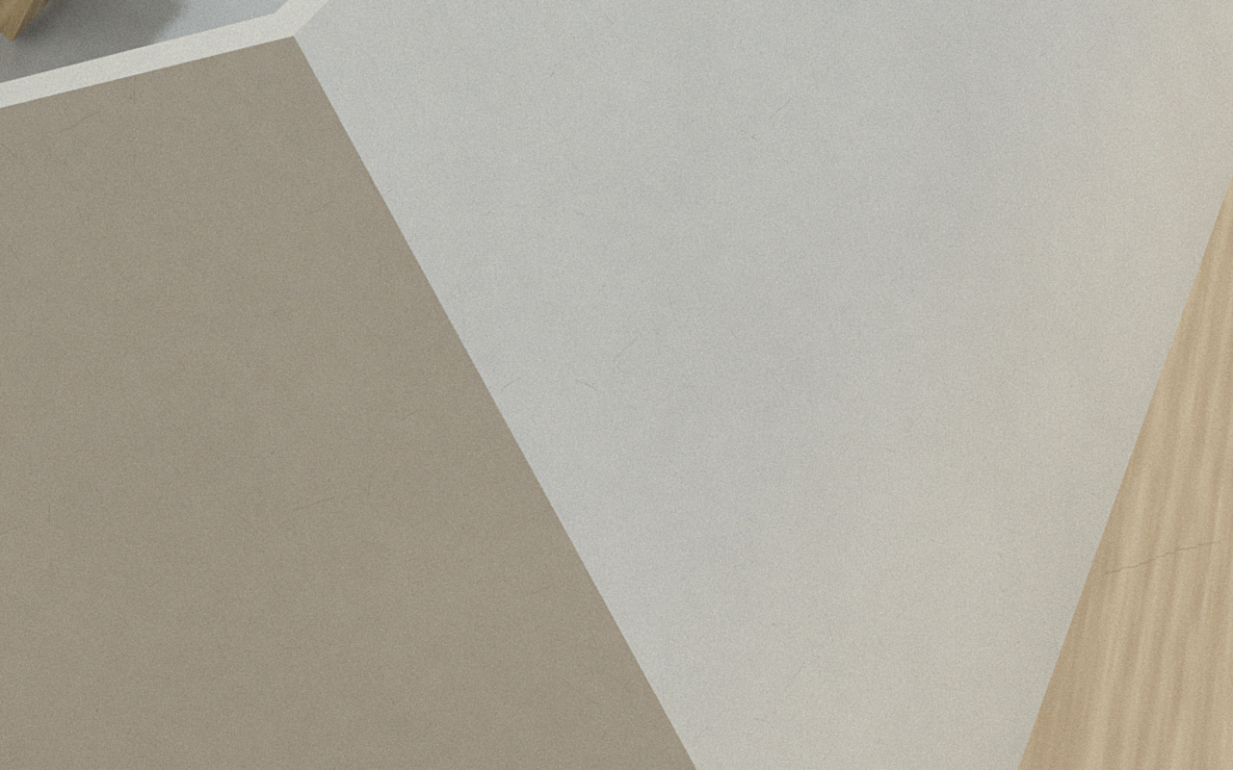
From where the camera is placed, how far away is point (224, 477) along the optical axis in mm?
269

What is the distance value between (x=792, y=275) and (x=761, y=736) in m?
0.062

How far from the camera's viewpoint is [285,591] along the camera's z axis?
0.279 meters

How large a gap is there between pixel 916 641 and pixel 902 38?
9.1cm

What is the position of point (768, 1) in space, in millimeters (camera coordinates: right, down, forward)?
(21, -52, 302)

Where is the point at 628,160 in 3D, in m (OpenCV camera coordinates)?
(0.001, -0.027, 0.269)

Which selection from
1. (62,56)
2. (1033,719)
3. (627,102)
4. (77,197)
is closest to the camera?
(77,197)

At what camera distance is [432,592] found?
0.267 metres

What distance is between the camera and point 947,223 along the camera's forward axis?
34.3 centimetres

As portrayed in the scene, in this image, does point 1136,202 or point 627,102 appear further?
point 1136,202

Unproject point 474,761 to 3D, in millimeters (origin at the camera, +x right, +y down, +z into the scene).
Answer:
(-18, 48, 286)

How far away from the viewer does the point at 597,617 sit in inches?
10.14

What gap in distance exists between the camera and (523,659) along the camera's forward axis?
268mm

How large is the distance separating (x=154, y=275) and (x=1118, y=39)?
0.224 m

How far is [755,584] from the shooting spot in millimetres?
284

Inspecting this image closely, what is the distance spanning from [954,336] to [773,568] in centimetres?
6.9

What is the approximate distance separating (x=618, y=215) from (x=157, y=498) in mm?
68

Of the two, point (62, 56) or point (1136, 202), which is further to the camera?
point (62, 56)

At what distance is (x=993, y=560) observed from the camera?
0.345 metres

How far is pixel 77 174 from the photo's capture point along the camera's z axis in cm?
24.5

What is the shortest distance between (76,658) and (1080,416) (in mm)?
173

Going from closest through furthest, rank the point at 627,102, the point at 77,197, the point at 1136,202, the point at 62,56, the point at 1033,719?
the point at 77,197, the point at 627,102, the point at 1033,719, the point at 1136,202, the point at 62,56

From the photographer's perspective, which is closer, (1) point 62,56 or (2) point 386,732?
(2) point 386,732
